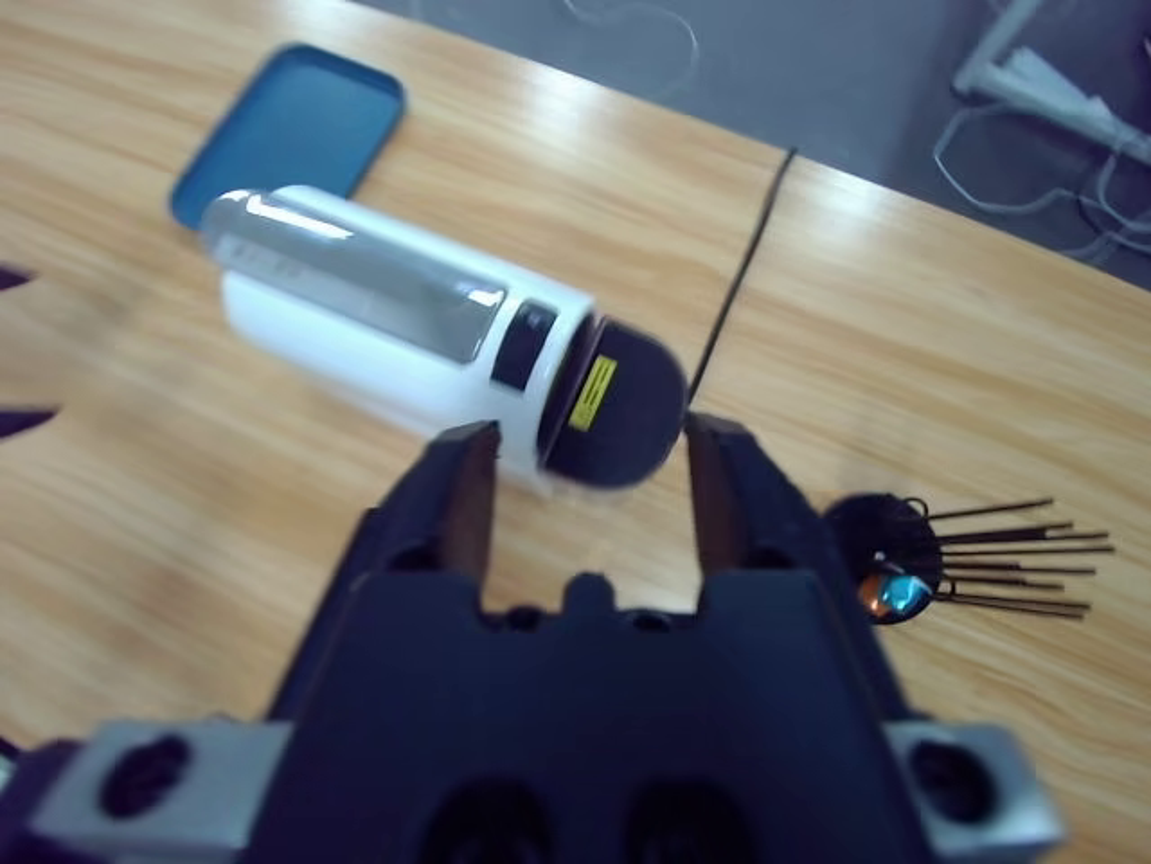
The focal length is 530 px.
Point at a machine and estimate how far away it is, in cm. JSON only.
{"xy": [405, 344], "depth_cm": 27.7}
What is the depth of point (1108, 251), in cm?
138.8
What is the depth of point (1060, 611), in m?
0.46
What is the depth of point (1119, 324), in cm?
50.9
